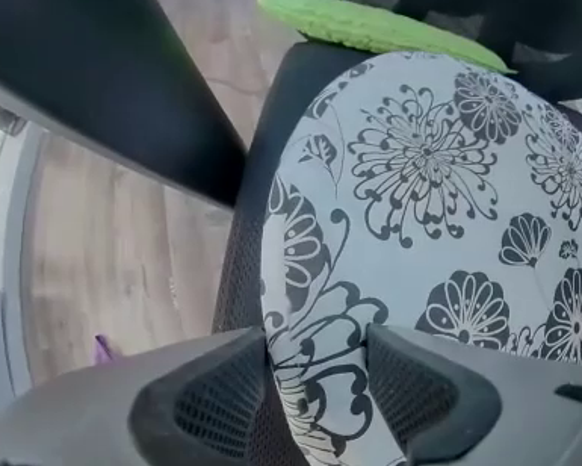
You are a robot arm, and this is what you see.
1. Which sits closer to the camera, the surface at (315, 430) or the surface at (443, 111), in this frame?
surface at (315, 430)
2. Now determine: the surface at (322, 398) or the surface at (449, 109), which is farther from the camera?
surface at (449, 109)
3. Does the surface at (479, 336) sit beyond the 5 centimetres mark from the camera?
yep
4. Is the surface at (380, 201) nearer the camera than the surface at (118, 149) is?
nope
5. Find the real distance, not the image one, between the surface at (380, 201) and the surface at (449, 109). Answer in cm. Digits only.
11.5
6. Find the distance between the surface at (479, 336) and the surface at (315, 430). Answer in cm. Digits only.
10.6
